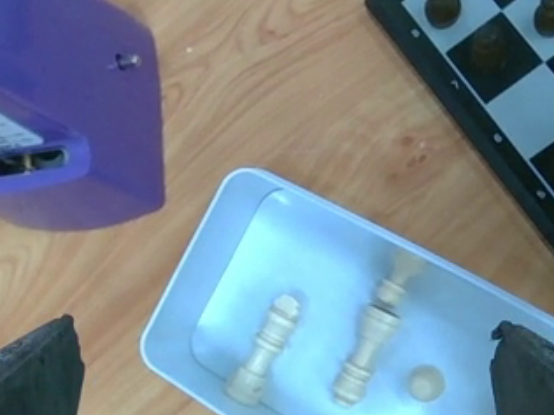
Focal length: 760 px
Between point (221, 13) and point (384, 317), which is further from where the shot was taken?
point (221, 13)

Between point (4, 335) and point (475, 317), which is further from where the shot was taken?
point (4, 335)

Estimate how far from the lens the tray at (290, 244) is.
375 mm

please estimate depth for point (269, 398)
366 mm

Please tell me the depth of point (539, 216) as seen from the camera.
331 mm

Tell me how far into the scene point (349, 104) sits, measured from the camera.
380 mm

